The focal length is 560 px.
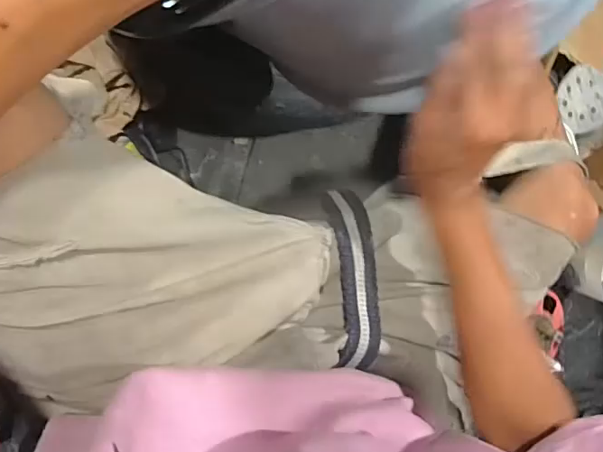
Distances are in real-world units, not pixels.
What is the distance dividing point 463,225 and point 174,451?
0.870ft

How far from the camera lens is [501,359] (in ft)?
1.315

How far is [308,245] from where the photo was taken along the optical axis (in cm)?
45.9

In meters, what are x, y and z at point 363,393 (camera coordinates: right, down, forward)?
(0.047, 0.132, 0.419)

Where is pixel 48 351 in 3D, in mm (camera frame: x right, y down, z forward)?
(-156, 81, 313)

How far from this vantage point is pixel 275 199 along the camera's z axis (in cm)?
79.5

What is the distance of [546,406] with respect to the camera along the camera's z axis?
0.389 metres

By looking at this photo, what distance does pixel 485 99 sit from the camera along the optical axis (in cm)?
37.3

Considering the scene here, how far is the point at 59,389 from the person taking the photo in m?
0.341

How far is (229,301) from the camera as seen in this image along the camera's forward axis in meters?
0.405

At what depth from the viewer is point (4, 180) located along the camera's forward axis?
10.03 inches

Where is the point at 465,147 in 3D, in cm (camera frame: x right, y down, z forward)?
(11.9, -5.6, 38.8)

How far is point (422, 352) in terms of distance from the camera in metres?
0.500
